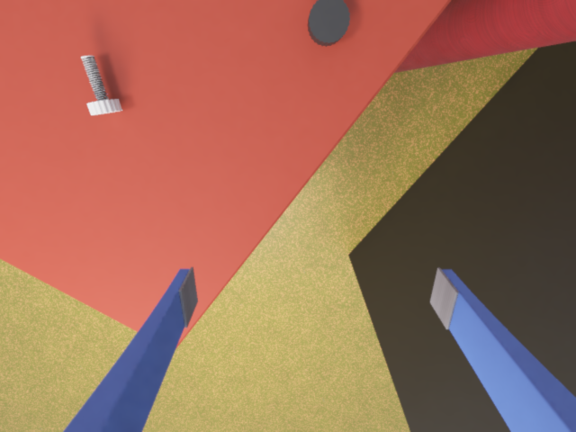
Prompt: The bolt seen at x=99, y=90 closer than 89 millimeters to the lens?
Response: No

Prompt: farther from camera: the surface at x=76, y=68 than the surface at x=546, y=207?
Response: No

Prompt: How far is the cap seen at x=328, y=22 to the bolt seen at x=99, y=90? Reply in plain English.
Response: Between the cap seen at x=328, y=22 and the bolt seen at x=99, y=90, the distance is 151 millimeters.

